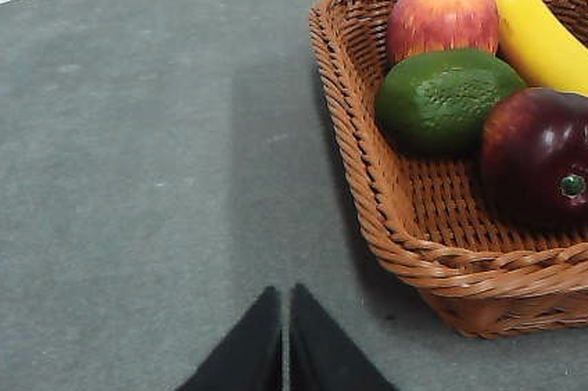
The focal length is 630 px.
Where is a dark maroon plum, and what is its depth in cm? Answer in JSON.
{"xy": [558, 155], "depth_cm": 26.6}
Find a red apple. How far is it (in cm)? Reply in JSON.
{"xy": [444, 14], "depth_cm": 36.6}
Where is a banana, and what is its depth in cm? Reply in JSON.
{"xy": [540, 47], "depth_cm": 36.4}
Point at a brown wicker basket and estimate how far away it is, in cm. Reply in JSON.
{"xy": [495, 277], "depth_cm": 20.4}
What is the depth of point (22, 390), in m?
0.251
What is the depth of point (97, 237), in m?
0.328
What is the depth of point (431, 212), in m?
0.310
